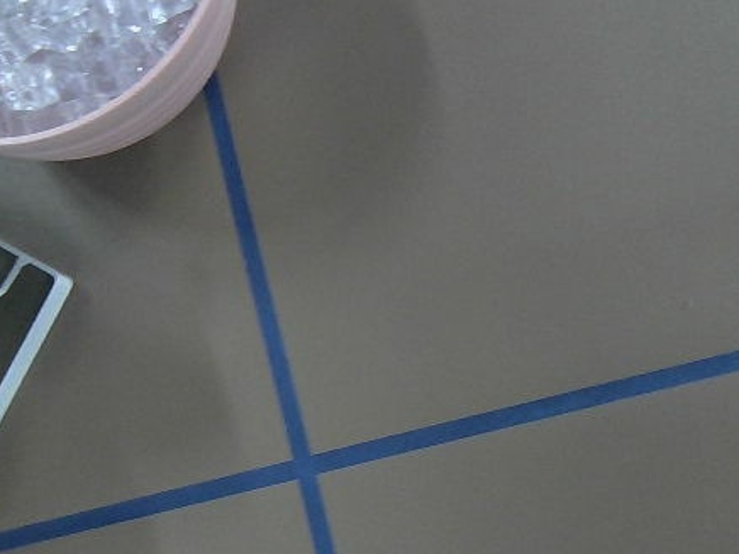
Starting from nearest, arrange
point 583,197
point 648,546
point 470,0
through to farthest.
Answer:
point 648,546 → point 583,197 → point 470,0

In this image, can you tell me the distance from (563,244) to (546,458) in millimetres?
107

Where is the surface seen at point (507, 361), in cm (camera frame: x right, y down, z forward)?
(6.9, 4.2, 39.0)

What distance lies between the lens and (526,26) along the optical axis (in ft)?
1.386

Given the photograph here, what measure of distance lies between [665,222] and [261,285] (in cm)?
20.7

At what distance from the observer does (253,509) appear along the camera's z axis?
0.391 m

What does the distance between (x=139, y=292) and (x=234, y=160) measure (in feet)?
0.284

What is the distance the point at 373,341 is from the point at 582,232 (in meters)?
0.119

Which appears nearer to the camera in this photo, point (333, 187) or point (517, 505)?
point (517, 505)

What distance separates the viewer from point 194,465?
40.0cm

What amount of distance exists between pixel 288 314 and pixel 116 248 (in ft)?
0.333

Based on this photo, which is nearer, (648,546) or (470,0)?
(648,546)

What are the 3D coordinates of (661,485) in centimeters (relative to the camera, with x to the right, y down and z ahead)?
(14.0, 10.0, 36.8)

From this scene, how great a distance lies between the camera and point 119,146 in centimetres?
38.9

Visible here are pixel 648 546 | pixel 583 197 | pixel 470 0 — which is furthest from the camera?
pixel 470 0

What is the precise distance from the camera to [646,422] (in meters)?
0.375

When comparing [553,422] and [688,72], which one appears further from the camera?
[688,72]

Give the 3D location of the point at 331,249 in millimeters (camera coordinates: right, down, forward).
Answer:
(-20, -14, 412)

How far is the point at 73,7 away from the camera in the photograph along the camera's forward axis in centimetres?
38.5

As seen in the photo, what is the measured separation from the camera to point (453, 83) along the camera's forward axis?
42.1 centimetres

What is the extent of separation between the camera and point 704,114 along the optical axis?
0.401m

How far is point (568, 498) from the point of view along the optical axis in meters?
0.373

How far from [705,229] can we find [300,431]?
0.226m
